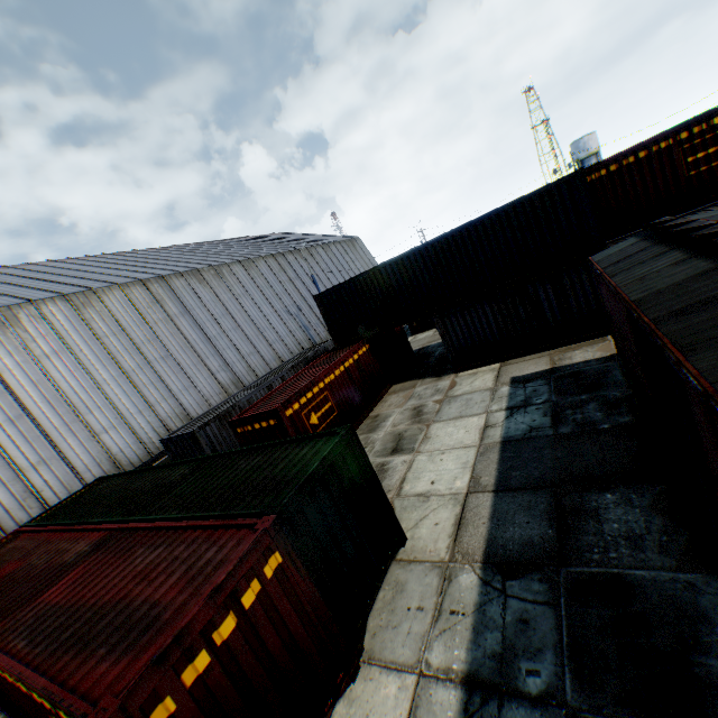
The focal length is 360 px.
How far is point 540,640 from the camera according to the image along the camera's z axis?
5.09m

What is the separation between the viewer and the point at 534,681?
4.68 m

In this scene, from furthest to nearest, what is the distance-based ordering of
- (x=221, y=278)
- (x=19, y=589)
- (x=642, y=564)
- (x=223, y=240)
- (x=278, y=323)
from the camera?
(x=223, y=240), (x=278, y=323), (x=221, y=278), (x=19, y=589), (x=642, y=564)

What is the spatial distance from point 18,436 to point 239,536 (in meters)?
15.7

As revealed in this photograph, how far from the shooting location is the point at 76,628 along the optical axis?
16.3ft

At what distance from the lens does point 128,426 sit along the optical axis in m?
18.0

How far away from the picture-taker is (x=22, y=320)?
669 inches

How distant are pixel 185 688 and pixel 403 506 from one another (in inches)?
244

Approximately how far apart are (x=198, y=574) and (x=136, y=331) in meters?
19.4

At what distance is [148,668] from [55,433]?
16.7 m

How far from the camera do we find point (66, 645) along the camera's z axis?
4.69 metres

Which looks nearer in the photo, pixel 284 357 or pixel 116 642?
pixel 116 642

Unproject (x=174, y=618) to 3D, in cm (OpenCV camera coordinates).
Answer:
(-221, 311, 430)

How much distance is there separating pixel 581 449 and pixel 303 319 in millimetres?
26357

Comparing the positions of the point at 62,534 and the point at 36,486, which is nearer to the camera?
the point at 62,534

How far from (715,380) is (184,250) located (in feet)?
127

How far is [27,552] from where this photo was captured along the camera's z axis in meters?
9.20

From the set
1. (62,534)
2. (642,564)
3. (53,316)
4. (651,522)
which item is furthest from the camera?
(53,316)

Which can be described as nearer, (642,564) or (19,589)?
(642,564)

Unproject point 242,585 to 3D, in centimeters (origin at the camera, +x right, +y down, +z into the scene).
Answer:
(-148, 289, 459)

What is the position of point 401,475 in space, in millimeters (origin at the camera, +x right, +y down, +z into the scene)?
(1248, 3444, 10648)

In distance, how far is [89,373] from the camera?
17812mm

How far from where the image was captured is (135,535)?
718 cm
